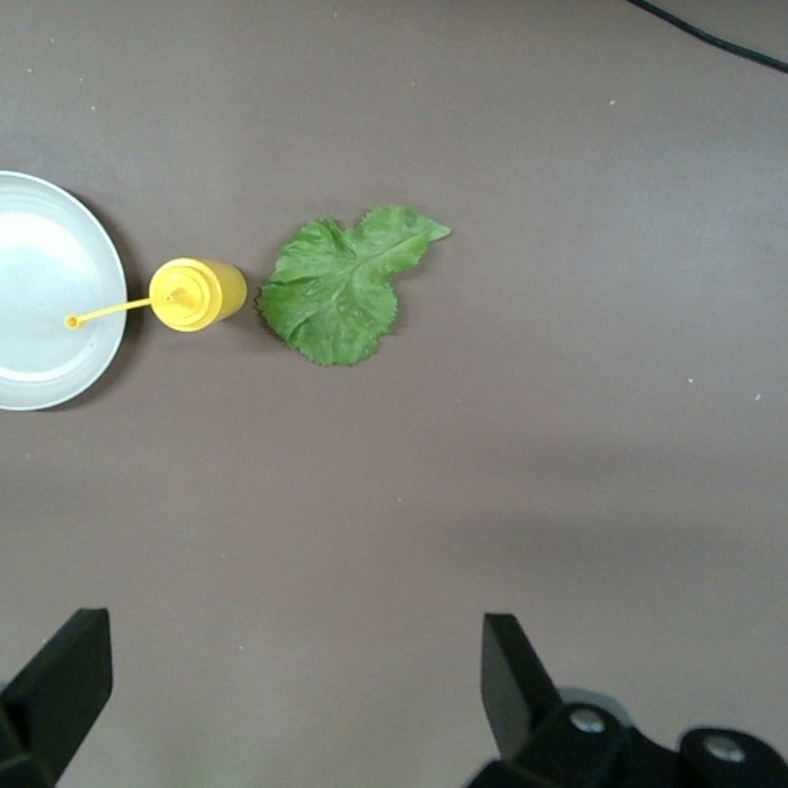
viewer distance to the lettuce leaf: 54.3 centimeters
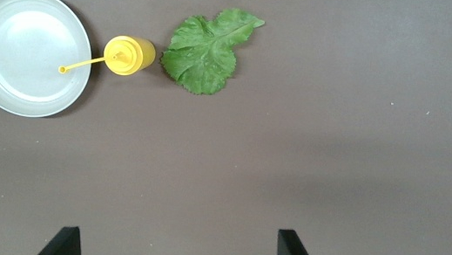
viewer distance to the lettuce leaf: 53.9 centimeters
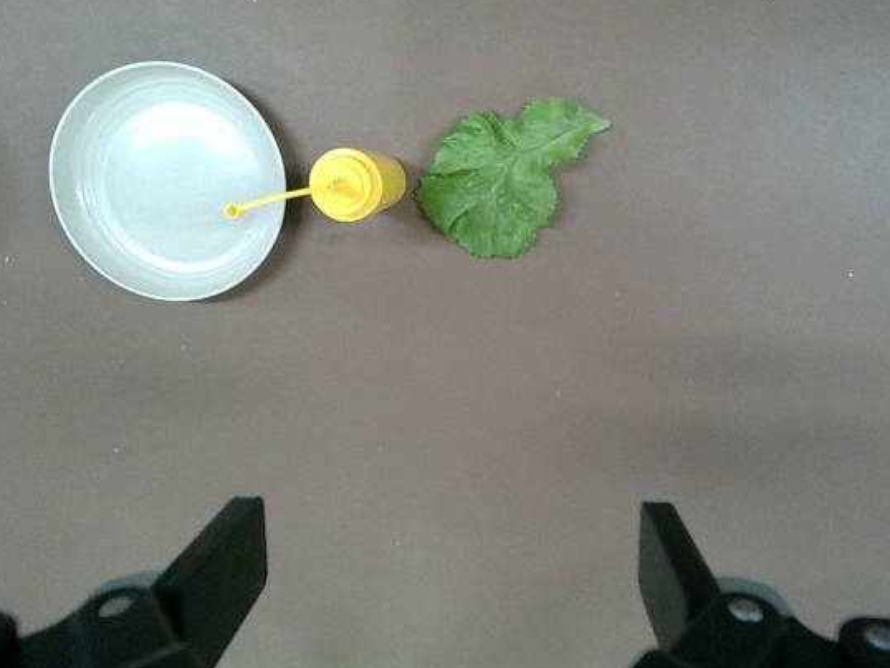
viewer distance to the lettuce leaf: 54.4 centimeters
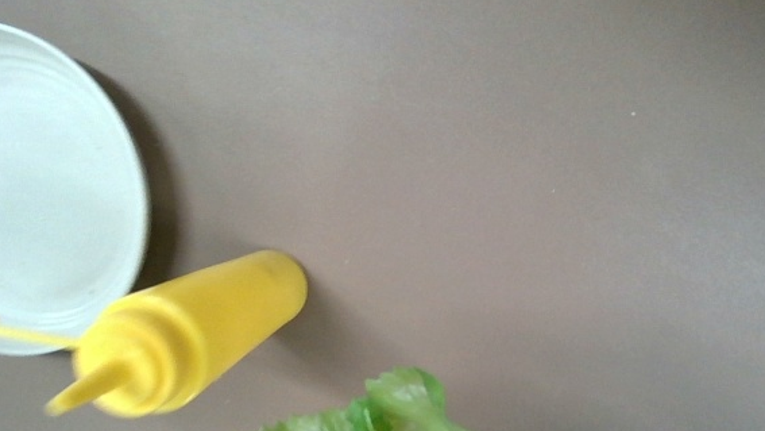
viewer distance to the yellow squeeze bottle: 18.5 centimeters
